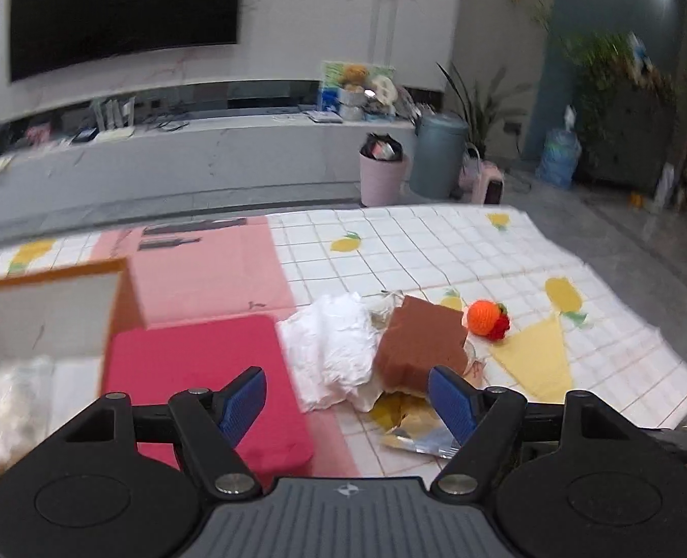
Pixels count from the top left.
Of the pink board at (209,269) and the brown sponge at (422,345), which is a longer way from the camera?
It's the pink board.
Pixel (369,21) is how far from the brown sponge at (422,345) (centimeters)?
Approximately 190.9 centimeters.
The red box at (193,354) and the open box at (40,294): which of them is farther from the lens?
I'd go with the open box.
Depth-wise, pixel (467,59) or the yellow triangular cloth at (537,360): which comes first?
The yellow triangular cloth at (537,360), by the look of it.
